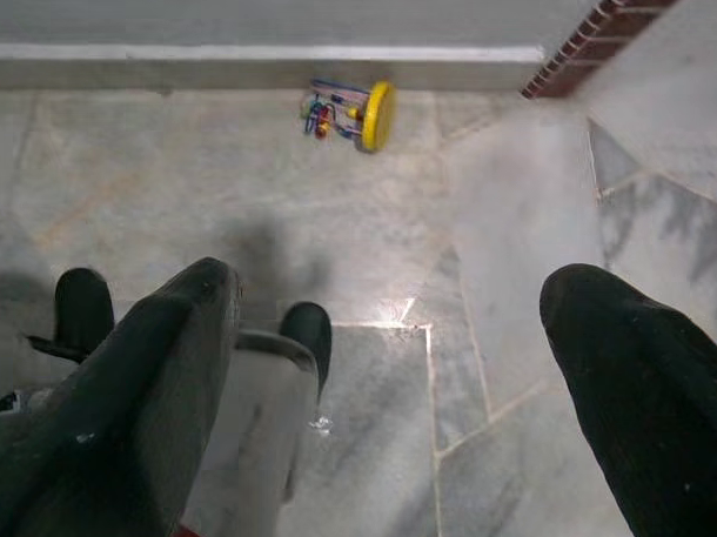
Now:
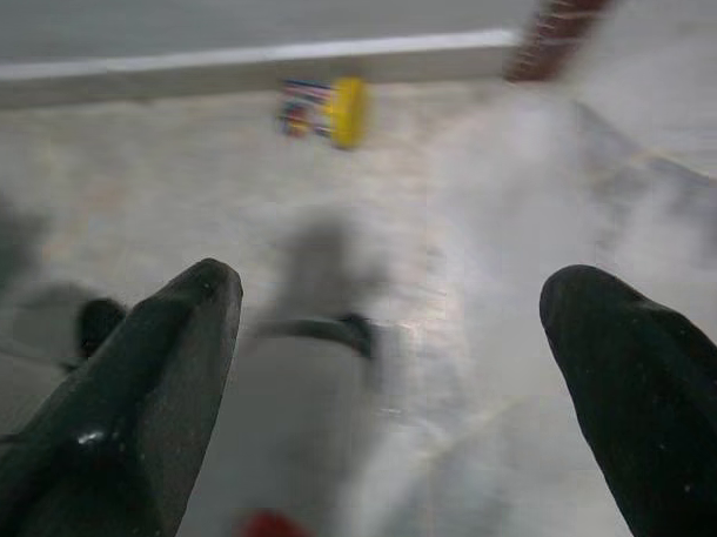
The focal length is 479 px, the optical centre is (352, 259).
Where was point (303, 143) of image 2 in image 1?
[327, 144]
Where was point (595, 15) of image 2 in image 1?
[620, 40]
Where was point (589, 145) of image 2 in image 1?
[597, 160]
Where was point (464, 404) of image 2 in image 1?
[475, 403]
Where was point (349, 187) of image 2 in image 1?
[370, 189]
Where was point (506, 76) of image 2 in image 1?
[523, 92]
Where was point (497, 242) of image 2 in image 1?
[510, 249]
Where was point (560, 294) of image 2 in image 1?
on the gripper
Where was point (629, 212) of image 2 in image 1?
[631, 225]
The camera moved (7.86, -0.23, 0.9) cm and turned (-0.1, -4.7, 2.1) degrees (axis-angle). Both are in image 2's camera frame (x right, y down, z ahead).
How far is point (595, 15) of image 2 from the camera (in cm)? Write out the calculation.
In image 1: (620, 40)
Lens distortion: small
Corrected for the turn = (620, 40) rotated by (0.1, 4.7, -2.1) degrees = (666, 17)
Parallax in x = 666 - 595 = 71 px
Pixels from centre = 666 - 352 = 314 px
Depth = (focal length * move right - pixels from centre * move ahead) / parallax = (479 * 7.86 - 314 * 0.9) / 71 = (3764.94 - 282.6) / 71 = 3482.34 / 71 = 49.0 cm
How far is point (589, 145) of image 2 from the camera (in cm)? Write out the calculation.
In image 1: (597, 160)
Lens distortion: small
Corrected for the turn = (597, 160) rotated by (0.1, 4.7, -2.1) degrees = (645, 144)
Parallax in x = 645 - 589 = 56 px
Pixels from centre = 645 - 352 = 293 px
Depth = (focal length * move right - pixels from centre * move ahead) / parallax = (479 * 7.86 - 293 * 0.9) / 56 = (3764.94 - 263.7) / 56 = 3501.24 / 56 = 62.5 cm
